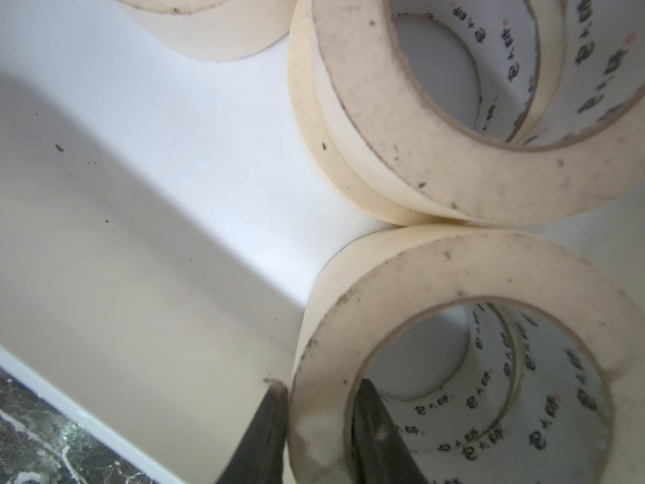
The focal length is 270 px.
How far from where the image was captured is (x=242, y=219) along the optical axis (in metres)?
0.154

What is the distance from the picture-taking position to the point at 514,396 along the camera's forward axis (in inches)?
4.64

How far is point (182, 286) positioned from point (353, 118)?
0.424ft

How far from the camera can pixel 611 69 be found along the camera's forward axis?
85 mm

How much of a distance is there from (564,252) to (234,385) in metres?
0.138

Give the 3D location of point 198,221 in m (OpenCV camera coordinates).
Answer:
(-0.071, -0.011, 0.155)

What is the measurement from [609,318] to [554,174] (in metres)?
0.043

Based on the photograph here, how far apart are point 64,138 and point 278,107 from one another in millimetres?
123

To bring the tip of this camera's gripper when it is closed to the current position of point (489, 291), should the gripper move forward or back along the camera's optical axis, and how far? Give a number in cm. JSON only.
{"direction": "back", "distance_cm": 1.7}

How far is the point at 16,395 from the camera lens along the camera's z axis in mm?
177

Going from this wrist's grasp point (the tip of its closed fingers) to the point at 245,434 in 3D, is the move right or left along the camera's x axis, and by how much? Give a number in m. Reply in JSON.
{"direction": "left", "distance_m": 0.019}

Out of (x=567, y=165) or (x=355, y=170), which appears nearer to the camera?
(x=567, y=165)

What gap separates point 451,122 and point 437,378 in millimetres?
141

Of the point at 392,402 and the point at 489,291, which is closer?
the point at 489,291

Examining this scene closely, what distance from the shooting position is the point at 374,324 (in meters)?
0.080

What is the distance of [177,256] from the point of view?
0.156m

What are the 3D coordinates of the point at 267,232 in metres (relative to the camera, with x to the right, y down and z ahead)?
(-0.032, -0.005, 0.155)

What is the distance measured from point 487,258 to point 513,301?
0.015 metres

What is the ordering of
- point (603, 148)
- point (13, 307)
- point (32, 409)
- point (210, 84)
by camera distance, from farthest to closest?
1. point (32, 409)
2. point (210, 84)
3. point (13, 307)
4. point (603, 148)

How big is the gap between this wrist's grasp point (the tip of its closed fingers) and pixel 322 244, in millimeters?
77

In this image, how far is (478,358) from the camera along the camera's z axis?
14.8 cm

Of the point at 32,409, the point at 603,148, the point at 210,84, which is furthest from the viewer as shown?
the point at 32,409

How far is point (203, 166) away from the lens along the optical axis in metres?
0.151

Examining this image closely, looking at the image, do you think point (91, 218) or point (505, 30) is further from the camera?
point (91, 218)

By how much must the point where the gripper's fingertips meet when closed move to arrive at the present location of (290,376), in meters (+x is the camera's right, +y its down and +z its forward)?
(-0.018, 0.021, 0.059)

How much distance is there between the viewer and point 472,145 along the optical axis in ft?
0.248

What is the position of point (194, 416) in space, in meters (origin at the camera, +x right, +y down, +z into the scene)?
(-0.051, 0.065, 0.108)
